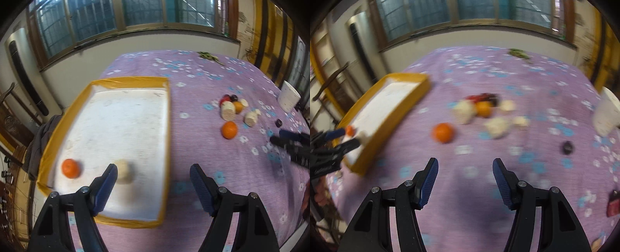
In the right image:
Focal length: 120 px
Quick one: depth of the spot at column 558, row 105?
The image puts the spot at column 558, row 105 at a depth of 22.1 cm.

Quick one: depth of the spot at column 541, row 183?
The image puts the spot at column 541, row 183 at a depth of 13.6 cm.

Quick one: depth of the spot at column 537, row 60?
The image puts the spot at column 537, row 60 at a depth of 39.5 cm.

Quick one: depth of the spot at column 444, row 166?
The image puts the spot at column 444, row 166 at a depth of 17.4 cm.

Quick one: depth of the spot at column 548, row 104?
The image puts the spot at column 548, row 104 at a depth of 22.7 cm.

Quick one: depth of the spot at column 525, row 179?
The image puts the spot at column 525, row 179 at a depth of 14.4 cm.

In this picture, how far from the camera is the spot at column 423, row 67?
The spot at column 423, row 67 is at a depth of 43.6 cm.

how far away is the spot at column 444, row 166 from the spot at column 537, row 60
The distance from the spot at column 537, row 60 to the spot at column 444, row 166 is 55.7 cm.

